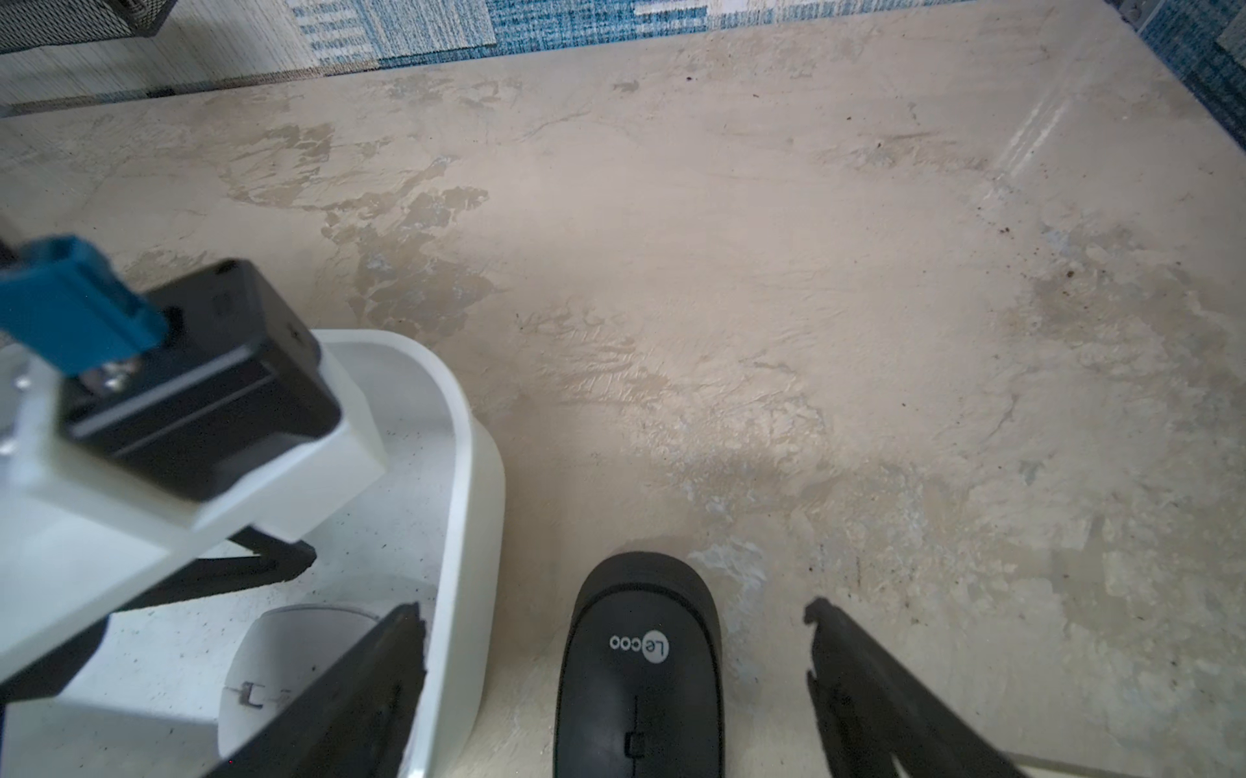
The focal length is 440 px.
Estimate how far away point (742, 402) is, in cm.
22.5
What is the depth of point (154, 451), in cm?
9.2
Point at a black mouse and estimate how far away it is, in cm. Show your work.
Location: (638, 722)
Edge pixels: (562, 664), (720, 664)
Size in the image = 720 - 562 = 158 px
True size ~ 5.6 cm
Depth = focal length * true size / size in the image = 440 * 5.6 / 158 = 15.6 cm
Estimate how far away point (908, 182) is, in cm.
28.0
